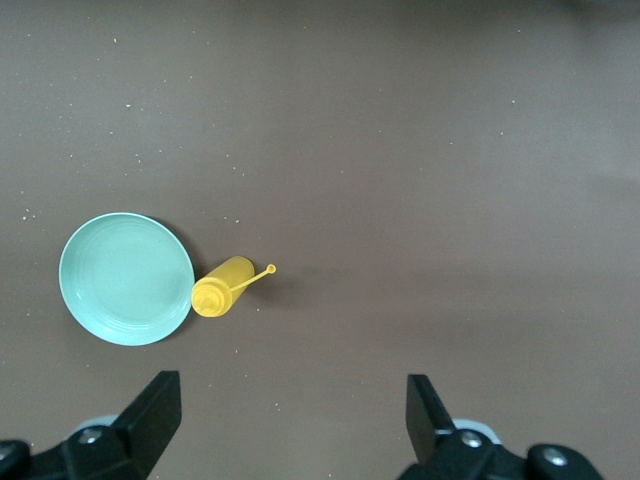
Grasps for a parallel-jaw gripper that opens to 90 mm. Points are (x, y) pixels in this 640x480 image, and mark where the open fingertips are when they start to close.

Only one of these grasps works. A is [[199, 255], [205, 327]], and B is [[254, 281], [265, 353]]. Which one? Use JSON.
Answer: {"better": "A", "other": "finger_hits_object"}

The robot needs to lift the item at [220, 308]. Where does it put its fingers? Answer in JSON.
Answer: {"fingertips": [[219, 254], [225, 328]]}

